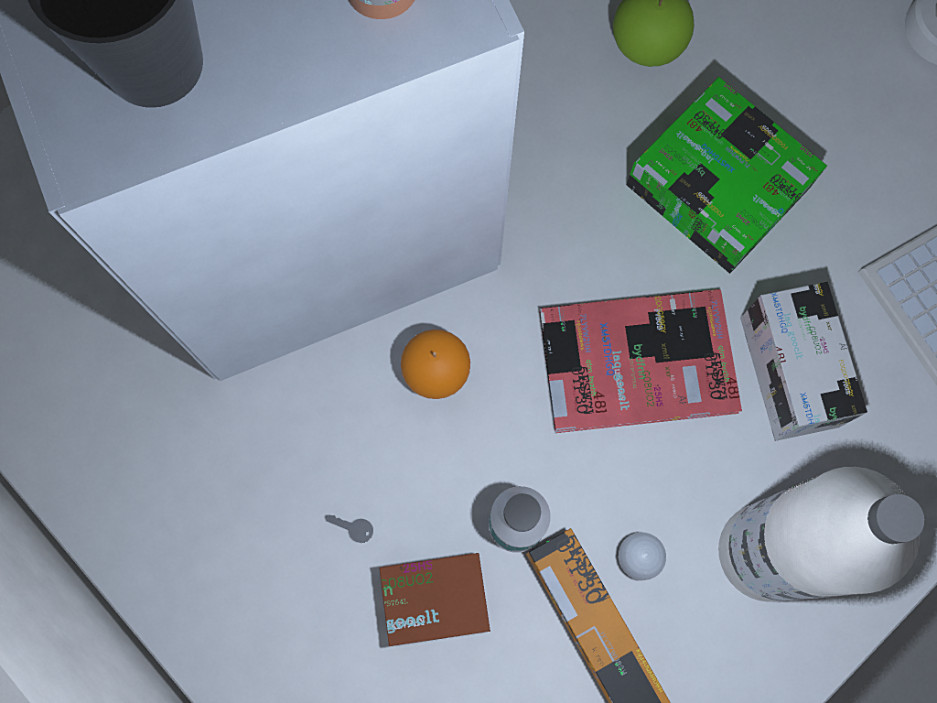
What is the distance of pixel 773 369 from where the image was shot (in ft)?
3.200

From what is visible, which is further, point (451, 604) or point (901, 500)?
point (451, 604)

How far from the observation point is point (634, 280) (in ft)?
3.448

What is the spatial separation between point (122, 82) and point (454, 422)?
0.505 m

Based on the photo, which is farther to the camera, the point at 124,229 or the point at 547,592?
the point at 547,592

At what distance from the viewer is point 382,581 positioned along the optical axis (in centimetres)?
95.1

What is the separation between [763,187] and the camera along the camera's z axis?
1016 millimetres

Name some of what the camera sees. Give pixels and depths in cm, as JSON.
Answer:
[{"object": "box", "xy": [724, 174], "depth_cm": 101.9}, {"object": "key", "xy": [354, 527], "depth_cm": 98.8}]

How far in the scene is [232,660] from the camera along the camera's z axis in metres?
0.962

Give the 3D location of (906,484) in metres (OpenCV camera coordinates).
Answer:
(0.403, 0.122, 1.004)

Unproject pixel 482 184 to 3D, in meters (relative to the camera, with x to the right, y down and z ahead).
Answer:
(0.011, -0.127, 0.832)

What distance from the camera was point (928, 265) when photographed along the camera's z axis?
40.88 inches

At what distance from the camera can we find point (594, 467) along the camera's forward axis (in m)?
1.006

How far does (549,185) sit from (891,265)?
33.5 cm

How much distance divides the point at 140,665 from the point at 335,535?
0.656 ft

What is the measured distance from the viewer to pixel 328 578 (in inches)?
38.60

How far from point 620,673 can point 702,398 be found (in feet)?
0.849
